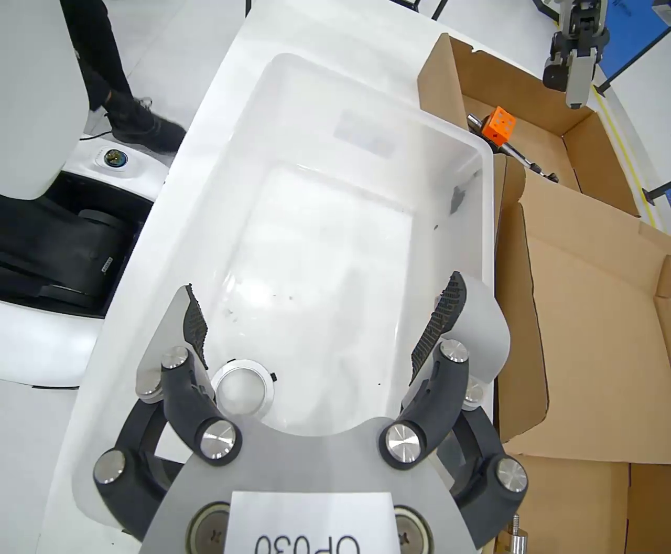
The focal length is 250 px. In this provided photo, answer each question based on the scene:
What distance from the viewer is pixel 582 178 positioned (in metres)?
0.392

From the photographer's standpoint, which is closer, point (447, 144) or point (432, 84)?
point (447, 144)

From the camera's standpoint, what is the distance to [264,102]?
20.3 cm

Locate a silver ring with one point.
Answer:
(244, 391)

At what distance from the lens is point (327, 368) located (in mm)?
222

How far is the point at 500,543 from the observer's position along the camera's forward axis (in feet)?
0.670

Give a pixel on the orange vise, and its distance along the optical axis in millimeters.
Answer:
(500,124), 311 millimeters

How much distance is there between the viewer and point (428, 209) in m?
0.271

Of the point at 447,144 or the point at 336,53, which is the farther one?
the point at 336,53

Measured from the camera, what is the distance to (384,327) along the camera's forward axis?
243mm

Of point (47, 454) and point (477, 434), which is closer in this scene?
point (477, 434)

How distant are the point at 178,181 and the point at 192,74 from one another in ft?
4.498

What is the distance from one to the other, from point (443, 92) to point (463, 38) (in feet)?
1.081

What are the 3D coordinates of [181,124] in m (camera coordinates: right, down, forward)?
(-0.593, -0.646, 1.065)

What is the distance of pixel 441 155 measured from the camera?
0.233 meters

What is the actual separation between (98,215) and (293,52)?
59.0 centimetres

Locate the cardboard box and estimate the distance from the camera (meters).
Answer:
(575, 272), 0.263 meters

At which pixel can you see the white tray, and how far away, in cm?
[325, 120], 22.2 cm

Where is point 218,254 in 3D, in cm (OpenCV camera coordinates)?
(-9.2, -1.9, 23.0)

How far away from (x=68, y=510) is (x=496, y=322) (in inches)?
11.09

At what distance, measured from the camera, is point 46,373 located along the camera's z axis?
1.407 feet
